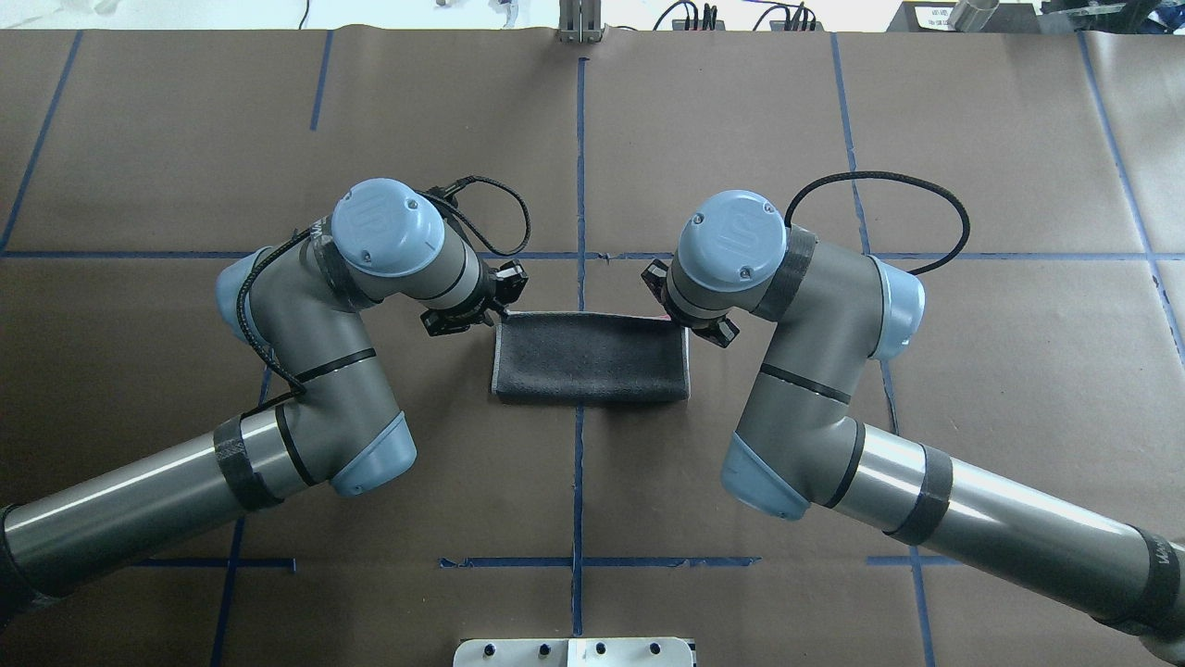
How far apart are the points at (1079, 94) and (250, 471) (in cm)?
122.6
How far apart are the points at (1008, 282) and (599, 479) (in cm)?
62.4
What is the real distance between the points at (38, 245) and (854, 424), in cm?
106.1
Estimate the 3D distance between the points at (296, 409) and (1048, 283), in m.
0.949
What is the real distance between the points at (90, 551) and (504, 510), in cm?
40.2
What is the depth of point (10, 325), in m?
0.855
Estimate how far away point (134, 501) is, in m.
0.486
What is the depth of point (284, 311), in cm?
52.1
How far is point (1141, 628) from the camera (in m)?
0.471
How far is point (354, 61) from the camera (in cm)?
100.3
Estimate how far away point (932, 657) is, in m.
0.727
